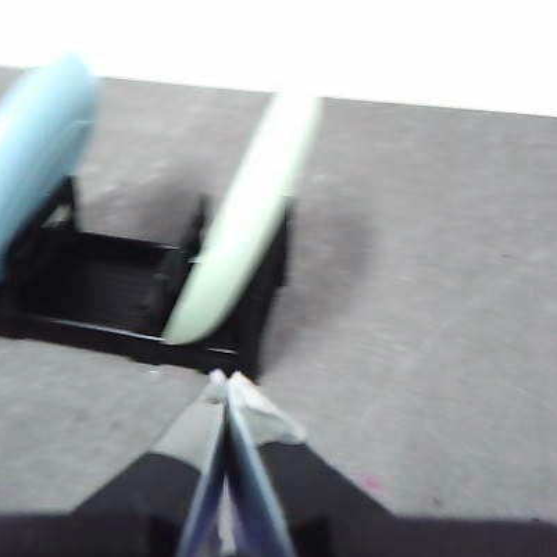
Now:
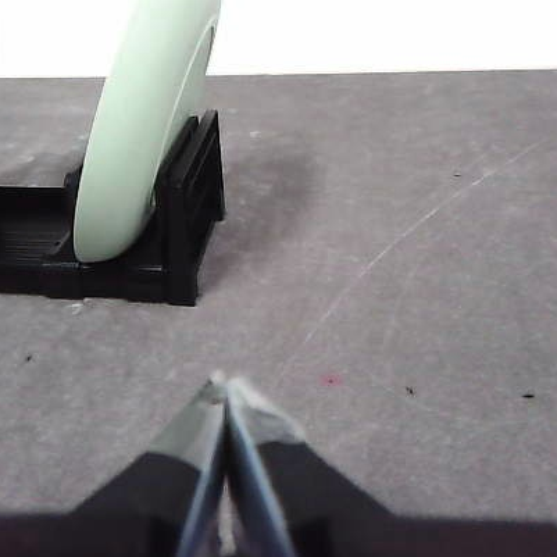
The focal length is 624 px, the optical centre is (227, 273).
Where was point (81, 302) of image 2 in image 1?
[159, 368]
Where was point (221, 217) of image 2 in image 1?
[283, 284]
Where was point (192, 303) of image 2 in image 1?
[255, 382]
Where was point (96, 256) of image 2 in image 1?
[183, 341]
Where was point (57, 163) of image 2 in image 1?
[135, 195]
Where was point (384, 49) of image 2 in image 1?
[453, 85]
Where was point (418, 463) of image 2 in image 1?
out of view
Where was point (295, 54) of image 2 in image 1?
[364, 81]
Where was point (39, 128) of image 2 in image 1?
[117, 149]
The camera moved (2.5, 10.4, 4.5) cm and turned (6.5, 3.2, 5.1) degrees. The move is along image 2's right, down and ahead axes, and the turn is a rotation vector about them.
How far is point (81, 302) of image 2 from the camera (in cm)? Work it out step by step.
Same point in image 1: (159, 368)
Lens distortion: small
With the camera's turn undone = (159, 368) rotated by (-6.5, -3.2, -5.1) degrees = (134, 450)
Parallax in y = 450 - 302 = 148 px
Pixels from centre = 450 - 273 = 177 px
Depth = (focal length × move down - pixels from centre × move ahead) / parallax = (624 × 10.4 - 177 × 4.5) / 148 = (6489.6 - 796.5) / 148 = 5693.1 / 148 = 38.5 cm
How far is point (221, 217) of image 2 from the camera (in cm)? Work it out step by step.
Same point in image 1: (283, 284)
Lens distortion: small
With the camera's turn undone = (283, 284) rotated by (-6.5, -3.2, -5.1) degrees = (252, 352)
Parallax in y = 352 - 217 = 135 px
Pixels from centre = 352 - 273 = 79 px
Depth = (focal length × move down - pixels from centre × move ahead) / parallax = (624 × 10.4 - 79 × 4.5) / 135 = (6489.6 - 355.5) / 135 = 6134.1 / 135 = 45.4 cm
